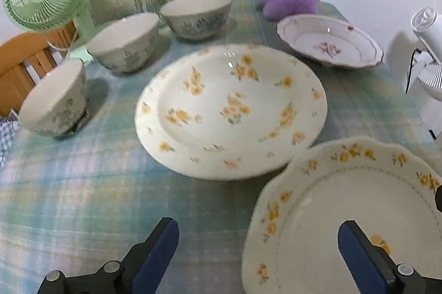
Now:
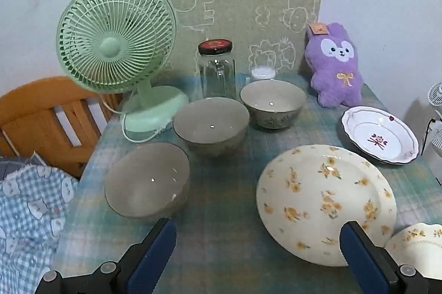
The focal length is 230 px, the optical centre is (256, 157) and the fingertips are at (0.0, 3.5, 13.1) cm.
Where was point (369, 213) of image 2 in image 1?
[286, 119]
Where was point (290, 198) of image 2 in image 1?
[187, 101]
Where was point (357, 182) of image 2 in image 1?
[279, 84]
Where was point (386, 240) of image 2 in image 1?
[299, 152]
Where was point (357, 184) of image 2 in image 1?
[278, 85]
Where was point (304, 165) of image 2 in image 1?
[213, 67]
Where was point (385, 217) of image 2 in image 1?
[304, 123]
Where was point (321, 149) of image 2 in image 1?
[238, 49]
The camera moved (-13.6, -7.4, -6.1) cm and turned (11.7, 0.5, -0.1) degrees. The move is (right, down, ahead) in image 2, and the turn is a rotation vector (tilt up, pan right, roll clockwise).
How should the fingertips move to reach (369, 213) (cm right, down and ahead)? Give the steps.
In image 1: (286, 119)
Lens distortion: too large to triangulate
Depth by eye ≈ 30.2 cm
Right of the camera ≈ 16.6 cm
Down from the camera ≈ 8.2 cm
From the fingertips = (right, down, depth) - fingertips = (16.6, 8.2, 30.2) - (0.0, 3.5, 13.1) = (16.6, 4.7, 17.1) cm
Would closing now pinch that exact spot? no
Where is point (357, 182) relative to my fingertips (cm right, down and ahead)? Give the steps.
In image 1: (279, 84)
Lens distortion: too large to triangulate
Depth by eye ≈ 34.2 cm
Right of the camera ≈ 16.2 cm
Down from the camera ≈ 4.0 cm
From the fingertips = (right, down, depth) - fingertips = (16.2, 4.0, 34.2) - (0.0, 3.5, 13.1) = (16.2, 0.5, 21.1) cm
Would closing now pinch that exact spot? no
